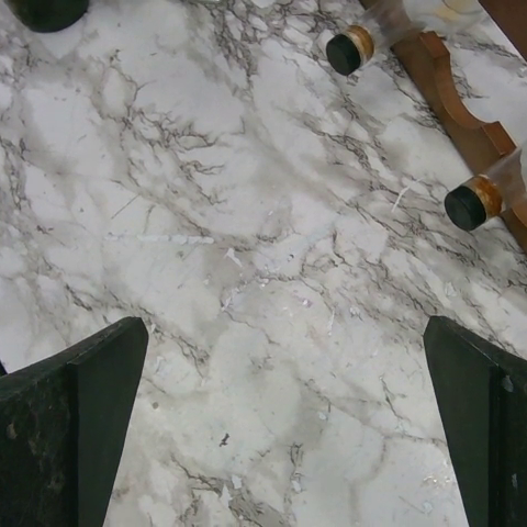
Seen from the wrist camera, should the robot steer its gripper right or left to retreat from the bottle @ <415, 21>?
left
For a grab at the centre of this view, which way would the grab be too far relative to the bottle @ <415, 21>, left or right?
left
